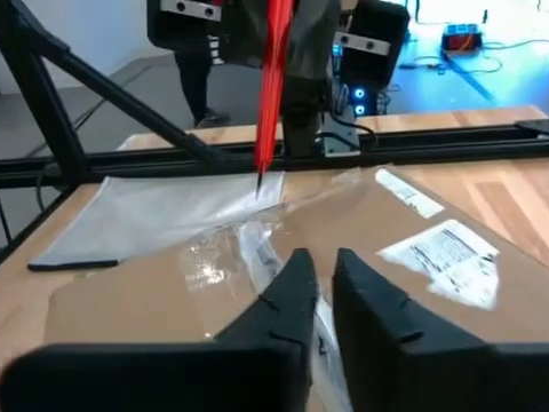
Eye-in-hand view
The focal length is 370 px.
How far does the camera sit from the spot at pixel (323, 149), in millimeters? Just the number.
543
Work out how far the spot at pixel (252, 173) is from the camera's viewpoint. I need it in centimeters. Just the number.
56.6
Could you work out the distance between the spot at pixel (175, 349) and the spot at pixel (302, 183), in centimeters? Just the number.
49.2
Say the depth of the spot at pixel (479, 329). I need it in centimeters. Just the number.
16.1
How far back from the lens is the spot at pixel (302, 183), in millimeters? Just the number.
525
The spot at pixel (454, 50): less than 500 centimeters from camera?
yes
